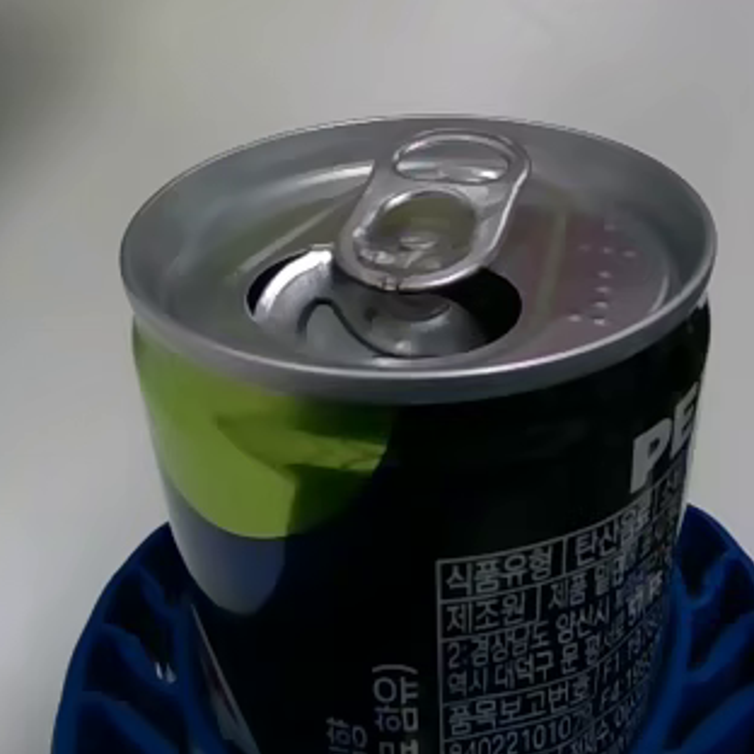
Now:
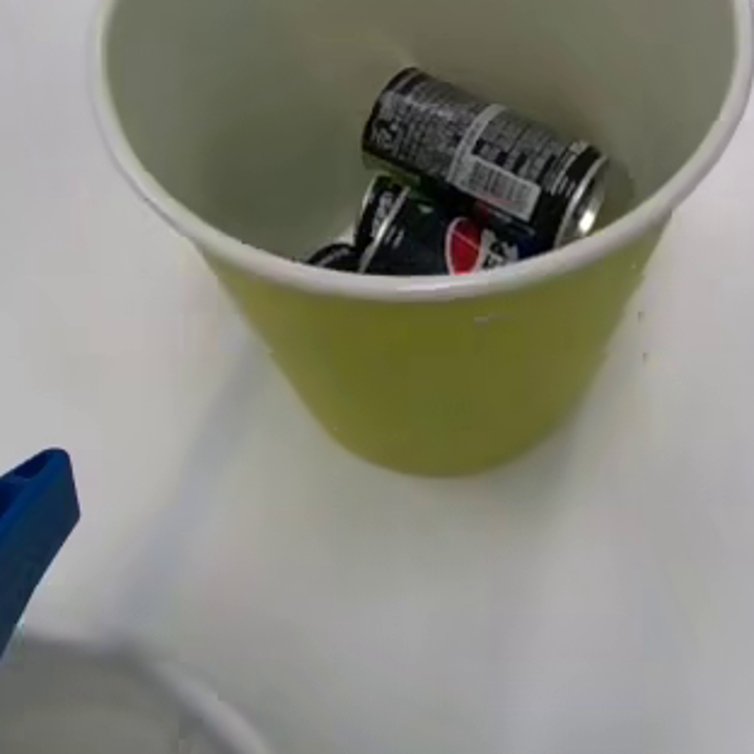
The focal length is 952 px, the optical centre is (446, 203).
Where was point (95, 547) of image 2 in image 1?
out of view
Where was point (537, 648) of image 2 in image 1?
out of view
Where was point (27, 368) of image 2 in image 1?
out of view
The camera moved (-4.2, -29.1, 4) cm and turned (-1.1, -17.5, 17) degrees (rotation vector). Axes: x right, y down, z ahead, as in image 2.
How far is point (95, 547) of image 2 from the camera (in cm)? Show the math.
Same point in image 1: out of view, so can't triangulate
Depth by eye: about 42.6 cm
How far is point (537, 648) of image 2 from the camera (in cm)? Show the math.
Same point in image 1: out of view, so can't triangulate
Depth by eye: about 39.8 cm
